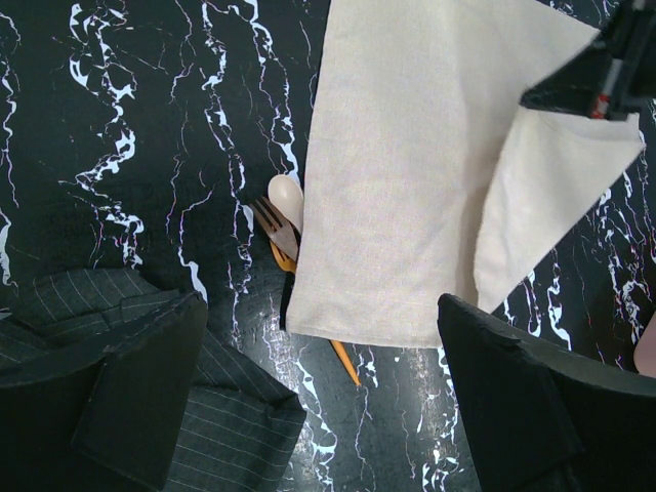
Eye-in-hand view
Along the optical axis, what's the offset from the spot at pixel (x=251, y=211) to the spot at pixel (x=428, y=179), in inches?
2.8 in.
Between the spot at pixel (x=63, y=48) and the spot at pixel (x=448, y=54), which is further from where the shot was taken?
The spot at pixel (x=448, y=54).
Which one is closer up, the spot at pixel (x=562, y=40) or the spot at pixel (x=8, y=153)?
The spot at pixel (x=8, y=153).
camera to the spot at pixel (x=46, y=78) distance pls
Answer in inches.
13.5 in.
Distance, the spot at pixel (x=448, y=54) to the spot at pixel (x=428, y=179), in inches?
6.7 in.
